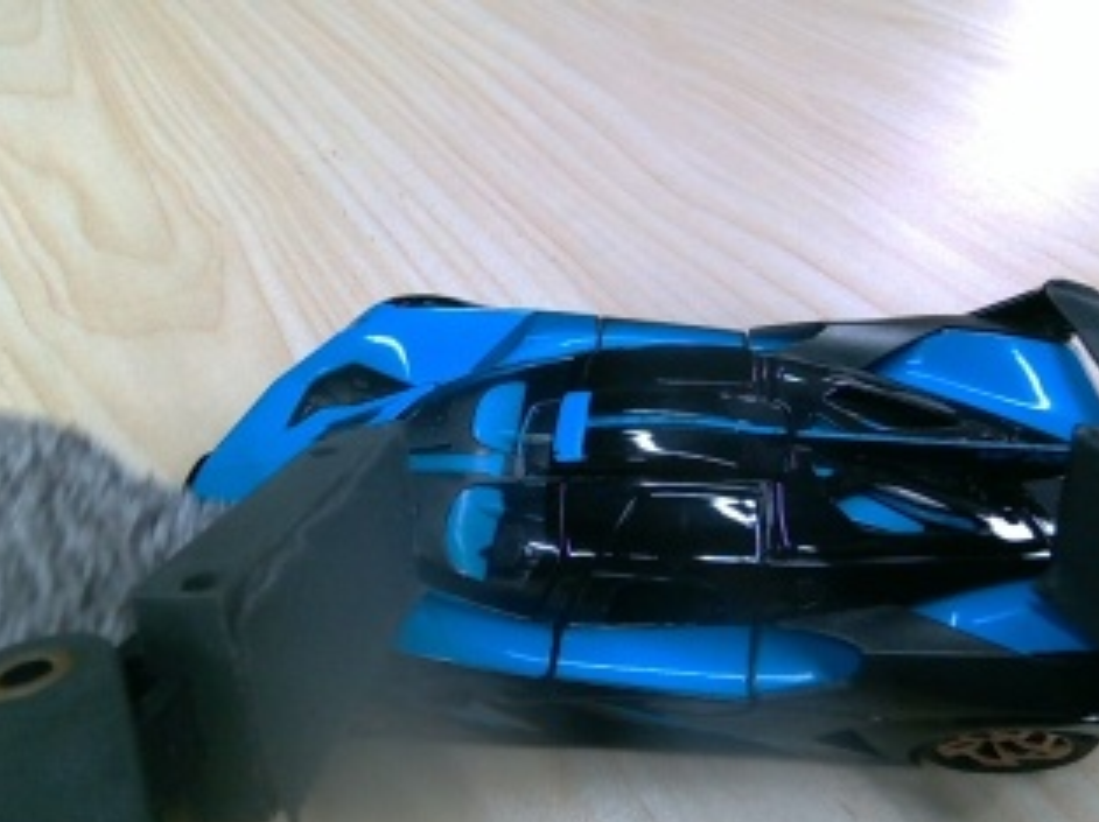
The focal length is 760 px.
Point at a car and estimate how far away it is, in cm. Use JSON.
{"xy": [733, 533], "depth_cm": 9.4}
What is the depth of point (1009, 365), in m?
0.116
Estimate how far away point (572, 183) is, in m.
0.195
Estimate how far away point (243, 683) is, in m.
0.058
